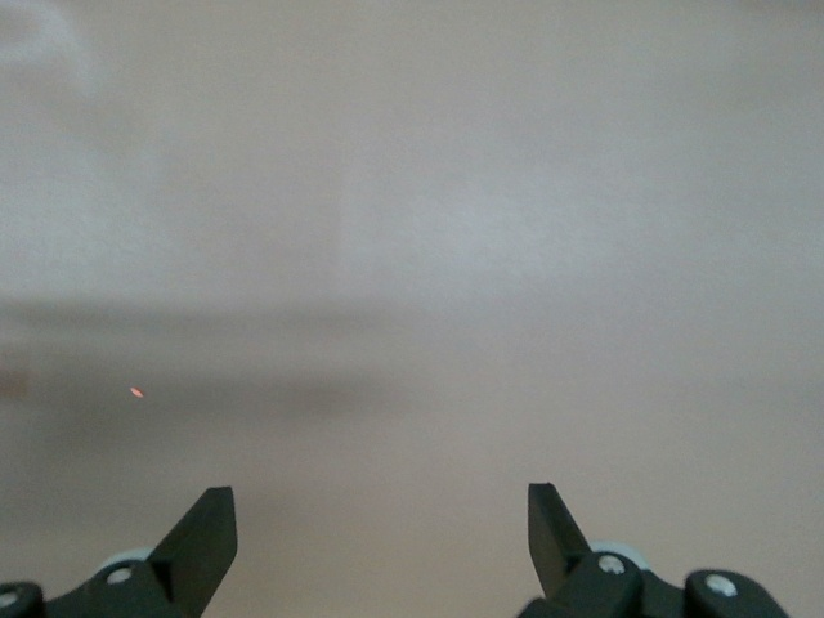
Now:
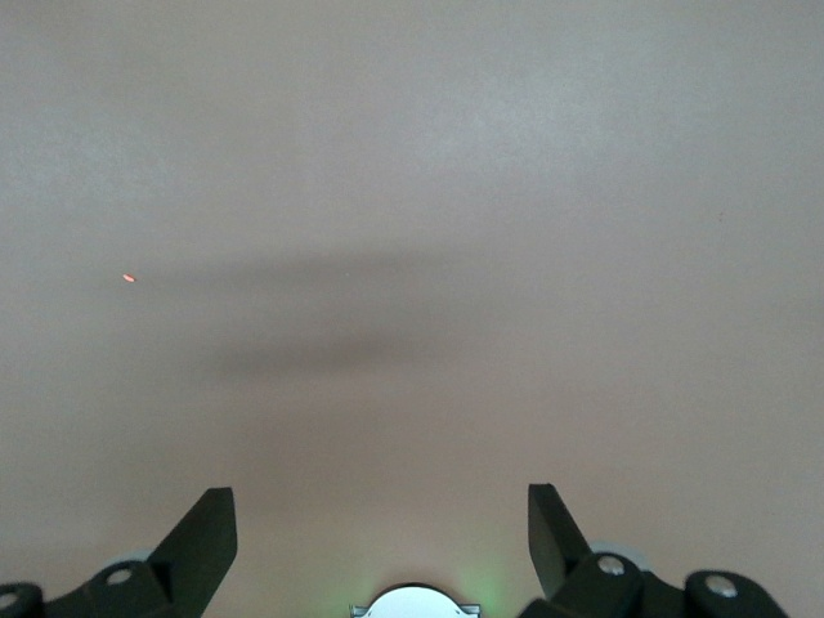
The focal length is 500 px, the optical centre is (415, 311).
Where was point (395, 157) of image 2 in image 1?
[430, 300]
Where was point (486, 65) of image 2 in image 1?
[525, 223]
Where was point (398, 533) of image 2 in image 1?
out of view
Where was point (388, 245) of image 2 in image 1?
[413, 385]
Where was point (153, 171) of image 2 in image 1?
[181, 290]
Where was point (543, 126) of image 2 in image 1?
[576, 285]
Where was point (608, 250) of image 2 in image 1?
[631, 407]
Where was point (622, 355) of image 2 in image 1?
[641, 514]
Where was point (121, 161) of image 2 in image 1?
[148, 277]
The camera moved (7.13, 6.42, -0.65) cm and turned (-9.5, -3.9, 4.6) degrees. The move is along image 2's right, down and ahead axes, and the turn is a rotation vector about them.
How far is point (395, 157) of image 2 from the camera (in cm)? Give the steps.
Match in image 1: (430, 300)
Lens distortion: small
Without the rotation = (430, 300) rotated by (9.5, 3.9, -4.6) degrees = (460, 213)
Disparity in x = 460 - 395 = 65 px
Pixels from centre = 460 - 415 = 45 px
Depth = (focal length * move right - pixels from centre * move ahead) / disparity = (500 * 7.13 - 45 * (-0.65)) / 65 = (3565 - (-29.25)) / 65 = 3594.25 / 65 = 55.3 cm
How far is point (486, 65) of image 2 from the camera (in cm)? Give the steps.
Match in image 1: (525, 223)
Lens distortion: small
Without the rotation = (525, 223) rotated by (9.5, 3.9, -4.6) degrees = (556, 121)
Disparity in x = 556 - 486 = 70 px
Pixels from centre = 556 - 415 = 141 px
Depth = (focal length * move right - pixels from centre * move ahead) / disparity = (500 * 7.13 - 141 * (-0.65)) / 70 = (3565 - (-91.65)) / 70 = 3656.65 / 70 = 52.2 cm
